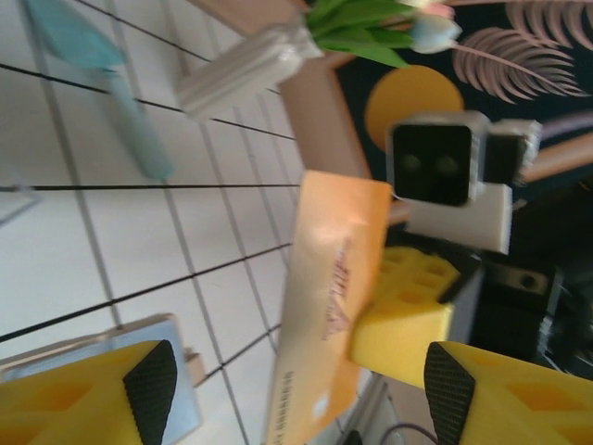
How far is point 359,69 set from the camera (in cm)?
74.9

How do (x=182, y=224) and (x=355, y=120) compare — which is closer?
(x=182, y=224)

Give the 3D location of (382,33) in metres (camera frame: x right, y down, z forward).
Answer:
(0.088, -0.191, 0.365)

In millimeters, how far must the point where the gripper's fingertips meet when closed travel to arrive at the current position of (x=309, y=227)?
34

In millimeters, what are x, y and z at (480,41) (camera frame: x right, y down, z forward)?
(335, -331, 656)

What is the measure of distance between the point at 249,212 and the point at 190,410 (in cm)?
27.1

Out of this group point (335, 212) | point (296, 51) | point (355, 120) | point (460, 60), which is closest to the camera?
point (335, 212)

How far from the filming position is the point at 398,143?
18.7 cm

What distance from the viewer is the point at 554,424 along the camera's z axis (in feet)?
0.185

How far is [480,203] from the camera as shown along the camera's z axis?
0.603ft

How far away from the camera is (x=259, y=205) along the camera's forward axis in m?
0.552

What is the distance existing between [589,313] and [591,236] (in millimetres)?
60

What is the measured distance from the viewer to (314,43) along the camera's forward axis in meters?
0.389

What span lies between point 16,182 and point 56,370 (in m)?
0.252

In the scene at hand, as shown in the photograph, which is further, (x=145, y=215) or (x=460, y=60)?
(x=460, y=60)

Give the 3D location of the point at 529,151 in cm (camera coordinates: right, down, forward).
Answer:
(11.2, -3.5, 17.4)

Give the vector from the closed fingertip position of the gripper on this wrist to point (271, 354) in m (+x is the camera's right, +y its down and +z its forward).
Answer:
(-0.031, 0.130, 0.369)

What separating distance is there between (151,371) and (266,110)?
64.2 cm

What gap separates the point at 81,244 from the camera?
29.2cm

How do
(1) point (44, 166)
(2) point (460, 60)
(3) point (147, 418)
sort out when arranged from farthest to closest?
(2) point (460, 60) > (1) point (44, 166) > (3) point (147, 418)

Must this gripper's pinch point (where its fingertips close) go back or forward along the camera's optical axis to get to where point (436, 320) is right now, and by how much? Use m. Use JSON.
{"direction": "forward", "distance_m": 0.036}

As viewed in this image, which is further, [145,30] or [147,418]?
[145,30]

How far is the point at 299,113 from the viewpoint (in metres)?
0.808

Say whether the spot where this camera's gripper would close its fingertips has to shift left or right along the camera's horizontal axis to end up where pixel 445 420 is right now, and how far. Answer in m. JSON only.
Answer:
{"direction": "right", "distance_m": 0.033}

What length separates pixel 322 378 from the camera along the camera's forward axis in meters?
0.117

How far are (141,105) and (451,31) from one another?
12.85 inches

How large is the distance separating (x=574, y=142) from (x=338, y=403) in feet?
2.263
